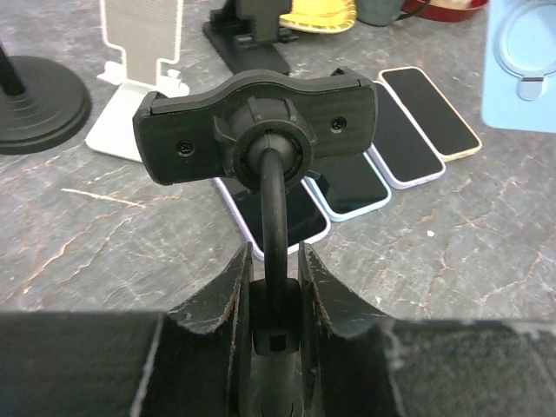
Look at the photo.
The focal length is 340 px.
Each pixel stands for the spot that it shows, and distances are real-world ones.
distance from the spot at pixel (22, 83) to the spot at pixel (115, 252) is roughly 0.177 m
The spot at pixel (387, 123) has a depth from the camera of 0.396 m.
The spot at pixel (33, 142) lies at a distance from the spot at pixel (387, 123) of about 0.355 m.
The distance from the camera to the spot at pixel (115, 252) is 0.268 m.
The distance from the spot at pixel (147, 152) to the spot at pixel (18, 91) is 0.282 m.
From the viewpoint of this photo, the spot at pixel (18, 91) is 0.296 m away.
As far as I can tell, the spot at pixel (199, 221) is 0.296 m from the camera.
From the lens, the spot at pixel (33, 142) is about 0.289 m away.
